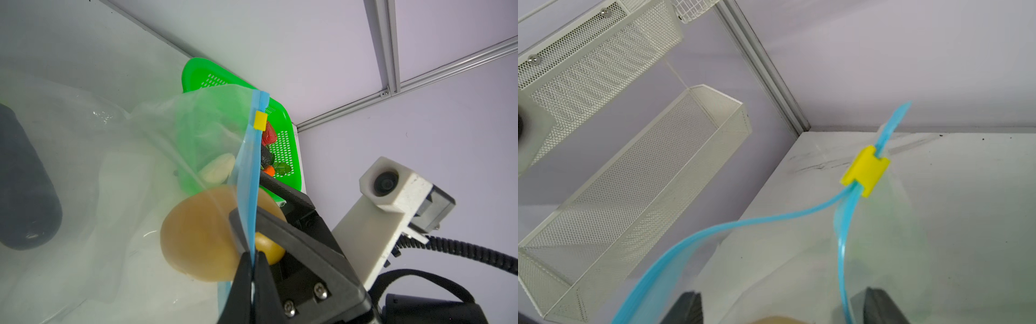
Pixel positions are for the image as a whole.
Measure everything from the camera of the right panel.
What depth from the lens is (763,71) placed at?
641 millimetres

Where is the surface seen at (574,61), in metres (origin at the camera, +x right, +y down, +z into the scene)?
(-0.216, -0.102, 0.323)

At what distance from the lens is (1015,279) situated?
11.12 inches

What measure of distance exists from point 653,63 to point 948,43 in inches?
15.27

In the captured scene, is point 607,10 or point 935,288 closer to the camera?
point 935,288

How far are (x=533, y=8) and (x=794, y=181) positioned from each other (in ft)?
1.532

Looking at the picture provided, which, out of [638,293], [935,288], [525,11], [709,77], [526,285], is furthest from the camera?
[709,77]

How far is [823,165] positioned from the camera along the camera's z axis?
558mm

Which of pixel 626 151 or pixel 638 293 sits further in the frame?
pixel 626 151

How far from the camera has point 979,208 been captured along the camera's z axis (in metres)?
0.344

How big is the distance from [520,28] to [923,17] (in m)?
0.534

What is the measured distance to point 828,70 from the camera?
0.552 meters

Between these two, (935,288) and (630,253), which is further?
(630,253)

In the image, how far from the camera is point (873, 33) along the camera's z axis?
0.437 metres

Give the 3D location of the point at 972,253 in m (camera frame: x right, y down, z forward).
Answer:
(0.199, 0.085, 0.317)

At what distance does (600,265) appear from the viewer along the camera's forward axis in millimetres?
364

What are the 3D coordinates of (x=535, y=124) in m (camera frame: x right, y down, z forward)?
(-0.102, -0.015, 0.130)

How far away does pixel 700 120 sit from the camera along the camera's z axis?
54.8 centimetres

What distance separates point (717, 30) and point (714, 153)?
272 mm

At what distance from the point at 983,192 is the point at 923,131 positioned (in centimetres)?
17.5

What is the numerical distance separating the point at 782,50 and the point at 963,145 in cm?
35.8

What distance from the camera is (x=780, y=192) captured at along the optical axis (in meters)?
0.576

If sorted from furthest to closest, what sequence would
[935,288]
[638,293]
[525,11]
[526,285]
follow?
[525,11] > [526,285] > [935,288] > [638,293]
